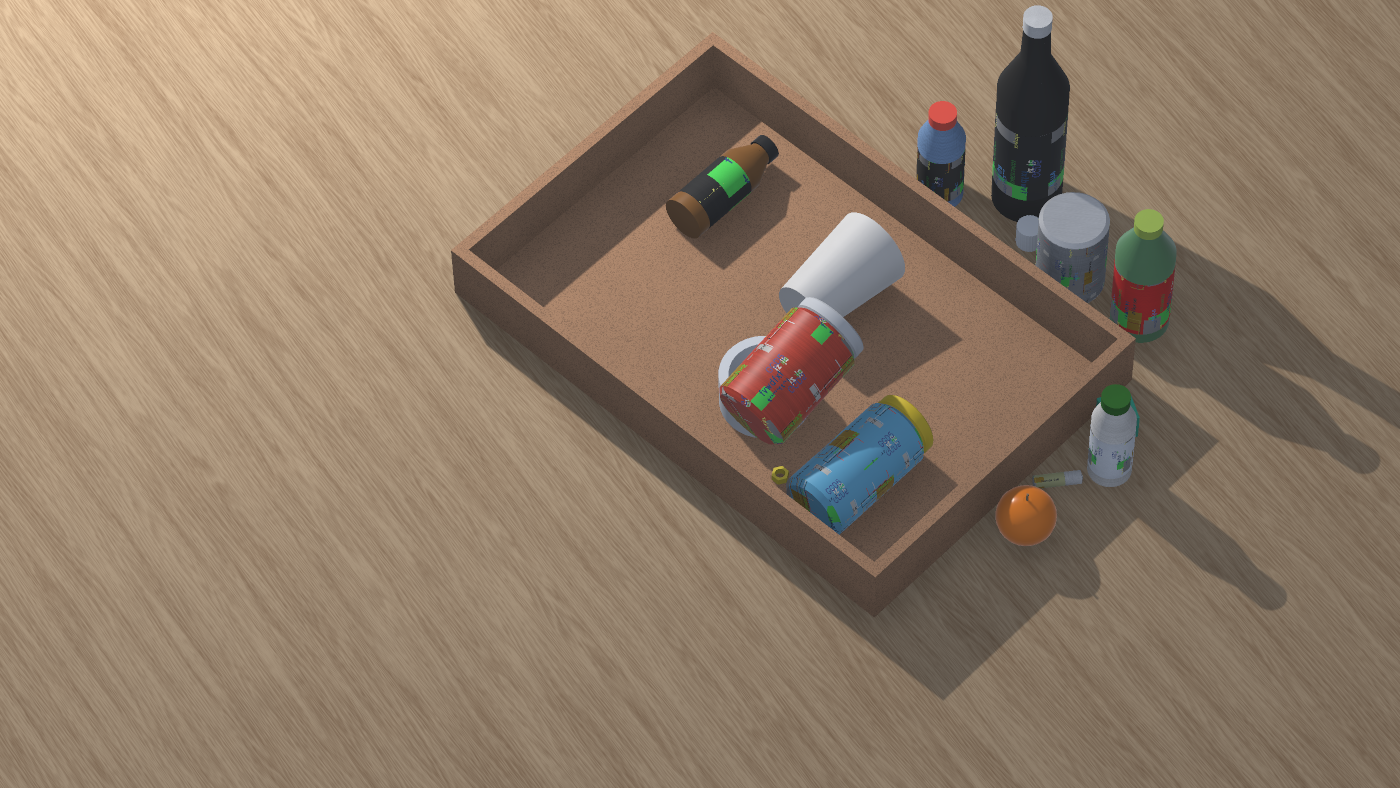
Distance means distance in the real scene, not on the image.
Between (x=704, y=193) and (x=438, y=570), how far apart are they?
0.52 m

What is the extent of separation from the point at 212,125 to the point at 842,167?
0.69 metres

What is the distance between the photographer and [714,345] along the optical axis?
5245 mm

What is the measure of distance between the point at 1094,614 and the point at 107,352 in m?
1.08

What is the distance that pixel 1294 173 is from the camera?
536.7cm

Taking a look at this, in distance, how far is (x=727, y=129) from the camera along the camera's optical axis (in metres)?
5.41

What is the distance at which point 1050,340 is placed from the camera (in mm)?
5242

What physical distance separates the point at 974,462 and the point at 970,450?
1.5 centimetres

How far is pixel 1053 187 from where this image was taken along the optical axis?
5299 mm

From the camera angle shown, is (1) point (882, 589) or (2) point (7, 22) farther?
(2) point (7, 22)

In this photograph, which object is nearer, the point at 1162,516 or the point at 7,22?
the point at 1162,516

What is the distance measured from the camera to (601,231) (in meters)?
5.33

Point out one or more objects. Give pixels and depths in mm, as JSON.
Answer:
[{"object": "cup", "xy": [847, 267], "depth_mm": 5204}]

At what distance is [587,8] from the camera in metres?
5.51

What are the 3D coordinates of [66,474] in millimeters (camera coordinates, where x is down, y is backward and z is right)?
(83, -5167, -656)

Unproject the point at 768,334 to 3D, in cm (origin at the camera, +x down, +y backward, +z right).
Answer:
(-6.1, -510.1, 7.0)

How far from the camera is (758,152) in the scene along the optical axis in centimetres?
533.9
